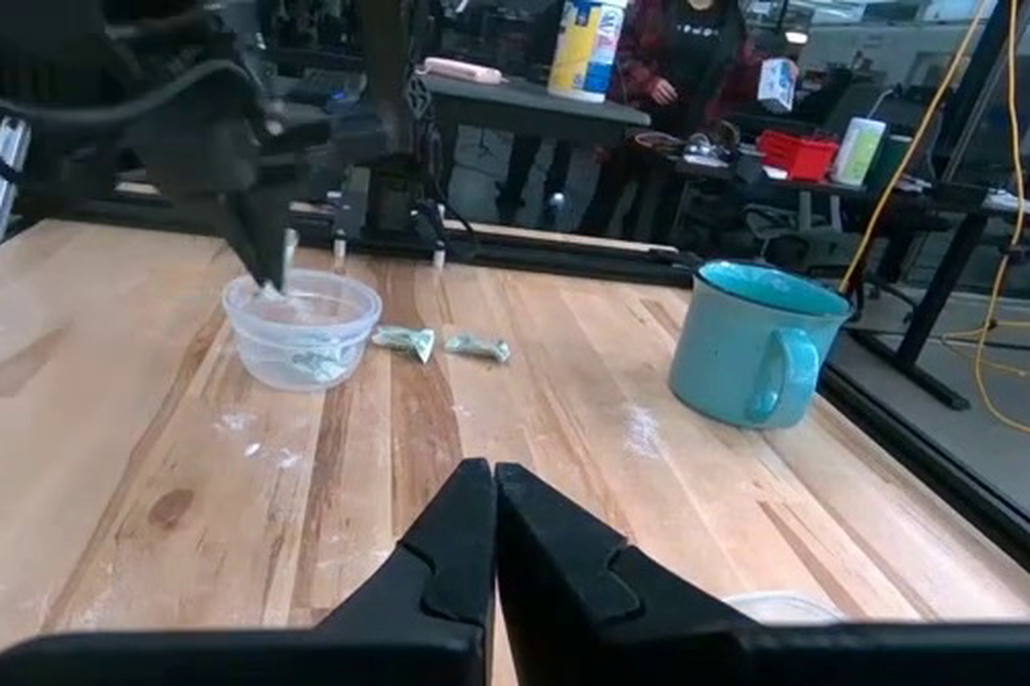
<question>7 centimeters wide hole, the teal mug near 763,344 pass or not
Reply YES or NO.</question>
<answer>NO</answer>
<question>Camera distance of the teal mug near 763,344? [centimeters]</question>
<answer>approx. 44.9 centimeters</answer>
